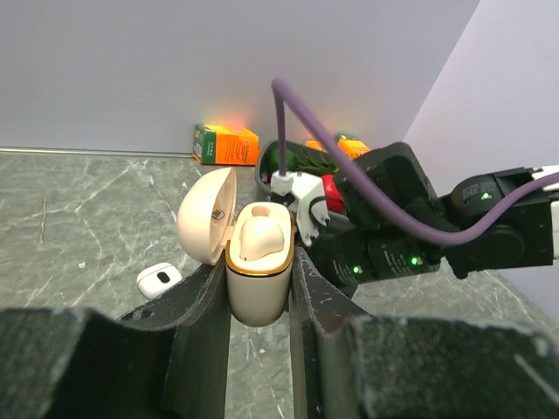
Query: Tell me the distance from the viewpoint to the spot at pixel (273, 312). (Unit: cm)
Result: 11.7 centimeters.
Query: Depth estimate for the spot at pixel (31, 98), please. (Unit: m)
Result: 0.573 meters.
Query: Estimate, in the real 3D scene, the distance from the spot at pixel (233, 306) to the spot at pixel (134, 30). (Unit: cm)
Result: 61.7 centimeters.
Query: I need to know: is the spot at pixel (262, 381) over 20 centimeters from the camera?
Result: Yes.
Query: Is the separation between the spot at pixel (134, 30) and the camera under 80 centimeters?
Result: Yes.
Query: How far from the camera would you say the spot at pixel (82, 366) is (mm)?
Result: 37 millimeters.
